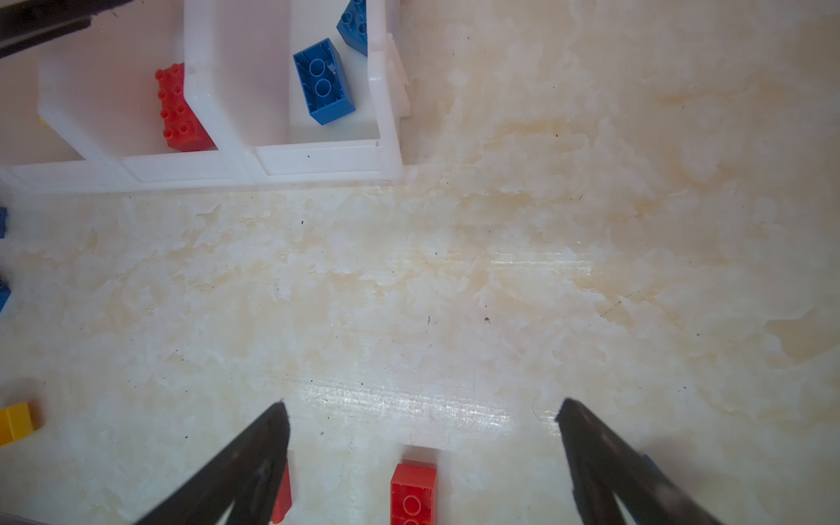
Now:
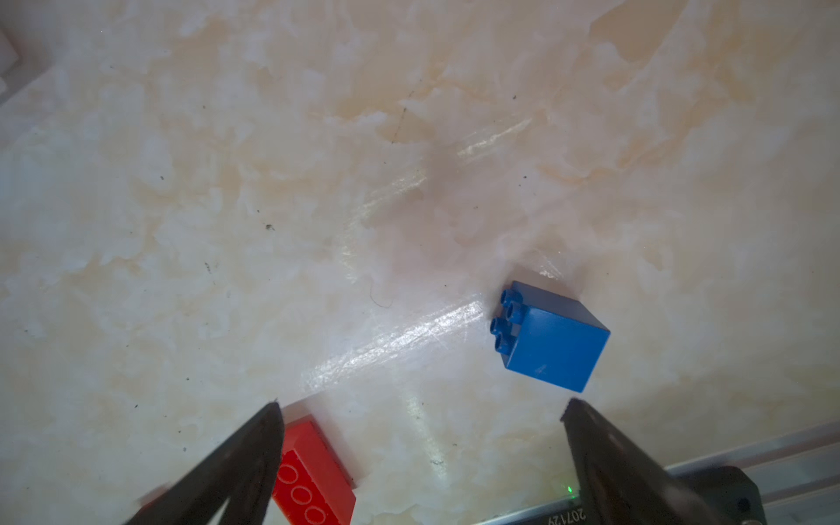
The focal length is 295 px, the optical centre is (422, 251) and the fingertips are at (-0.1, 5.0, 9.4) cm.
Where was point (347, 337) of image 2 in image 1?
[498, 424]
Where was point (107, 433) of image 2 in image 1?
[275, 387]
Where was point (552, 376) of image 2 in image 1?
out of view
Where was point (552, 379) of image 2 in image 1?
out of view
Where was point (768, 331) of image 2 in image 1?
out of view
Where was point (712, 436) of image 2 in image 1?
out of view
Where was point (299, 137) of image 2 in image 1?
[539, 279]
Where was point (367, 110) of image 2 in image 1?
[594, 289]
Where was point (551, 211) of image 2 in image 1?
[694, 420]
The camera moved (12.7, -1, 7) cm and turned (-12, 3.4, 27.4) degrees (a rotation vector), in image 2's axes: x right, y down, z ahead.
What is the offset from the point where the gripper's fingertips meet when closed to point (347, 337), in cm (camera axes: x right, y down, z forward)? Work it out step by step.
In image 1: (498, 424)
Lens distortion: small
Corrected for the turn = (498, 424) rotated by (12, -3.4, -27.4) degrees = (525, 305)
Disparity in x = 525 − 347 = 178 px
Pixels from centre = 525 − 422 = 103 px
Depth = (focal length × move right − pixels from centre × move ahead) ÷ disparity = (295 × 12.7 − 103 × 7) ÷ 178 = (3746.5 − 721) ÷ 178 = 3025.5 ÷ 178 = 17.0 cm
Right of the camera ≈ -4.3 cm
Down from the camera ≈ 4.7 cm
From the fingertips = (right, down, depth) − fingertips = (-4.3, 4.7, 17.0) − (-0.1, 5.0, 9.4) = (-4.2, -0.3, 7.6) cm
Between the fingers? no
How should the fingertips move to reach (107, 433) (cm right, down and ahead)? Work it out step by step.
In image 1: (275, 387)
Lens distortion: small
Corrected for the turn = (275, 387) rotated by (12, -3.4, -27.4) degrees = (328, 373)
Disparity in x = 328 − 107 = 221 px
Pixels from centre = 328 − 422 = -94 px
Depth = (focal length × move right − pixels from centre × move ahead) ÷ disparity = (295 × 12.7 − (-94) × 7) ÷ 221 = (3746.5 − (-658)) ÷ 221 = 4404.5 ÷ 221 = 19.9 cm
Right of the camera ≈ -21.3 cm
Down from the camera ≈ 11.5 cm
From the fingertips = (right, down, depth) − fingertips = (-21.3, 11.5, 19.9) − (-0.1, 5.0, 9.4) = (-21.2, 6.5, 10.5) cm
Between the fingers? no
